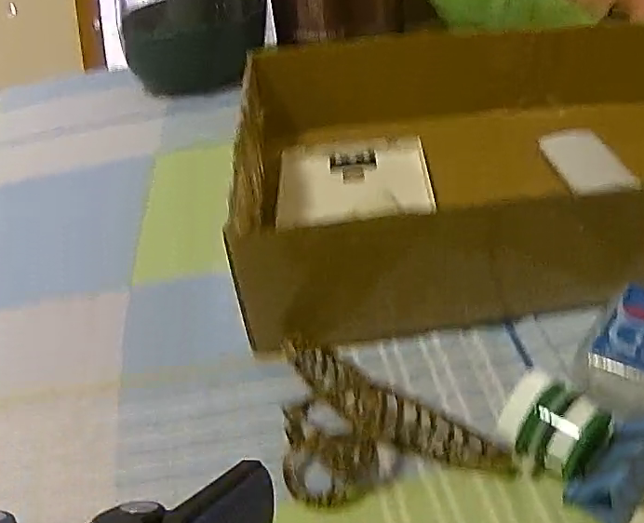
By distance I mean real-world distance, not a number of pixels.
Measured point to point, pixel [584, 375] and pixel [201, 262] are 20.7 centimeters apart.
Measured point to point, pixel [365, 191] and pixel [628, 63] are 22.2 centimeters apart.
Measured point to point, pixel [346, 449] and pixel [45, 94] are 49.9 centimeters apart.
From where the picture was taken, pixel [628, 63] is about 45.1 centimeters away.
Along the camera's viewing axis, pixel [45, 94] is 60.4 centimeters out.
